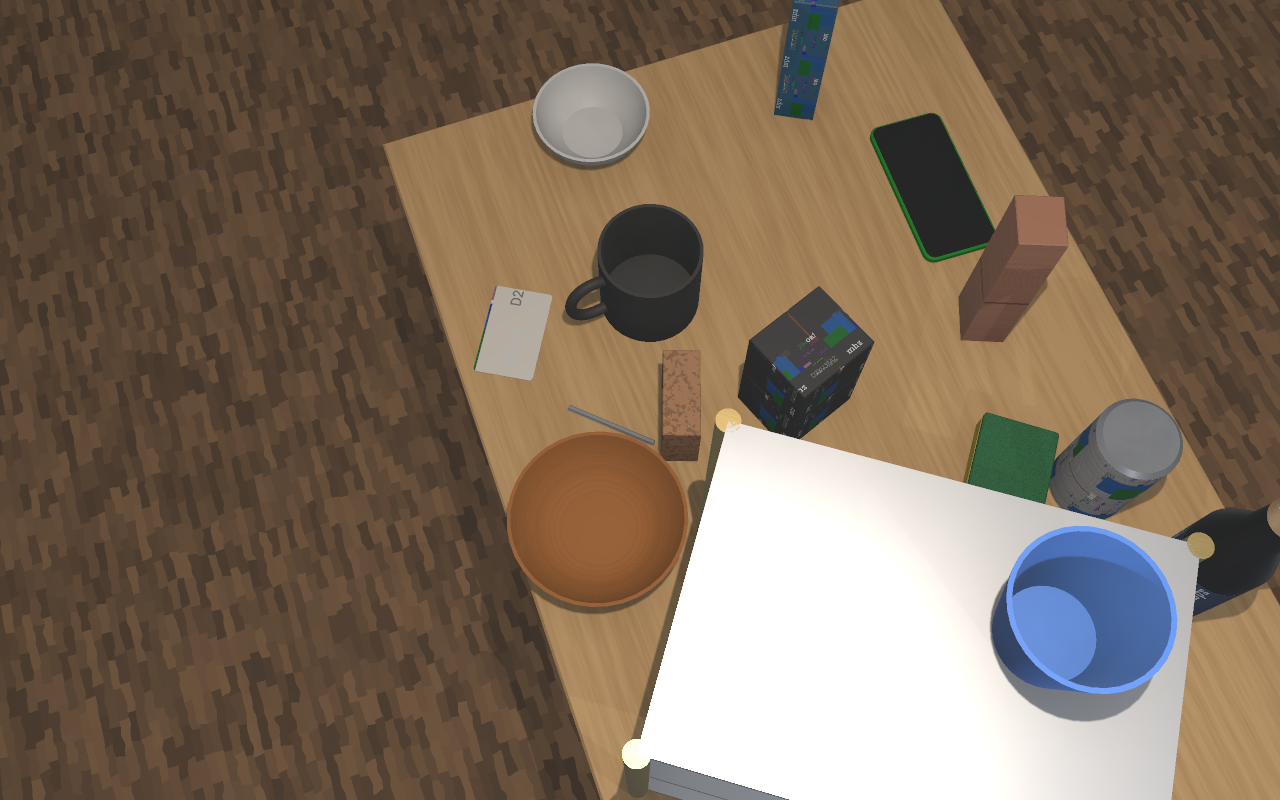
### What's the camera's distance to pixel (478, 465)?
The camera depth at pixel (478, 465) is 183.3 centimeters.

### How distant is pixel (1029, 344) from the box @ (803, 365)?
The straight-line distance between the box @ (803, 365) and pixel (1029, 344) is 26.4 centimeters.

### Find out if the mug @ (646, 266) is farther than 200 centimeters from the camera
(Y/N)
N

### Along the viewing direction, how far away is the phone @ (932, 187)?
The estimated depth of the phone @ (932, 187) from the camera is 112.2 centimeters.

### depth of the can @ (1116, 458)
The camera's distance to the can @ (1116, 458) comes out to 90.4 centimeters.

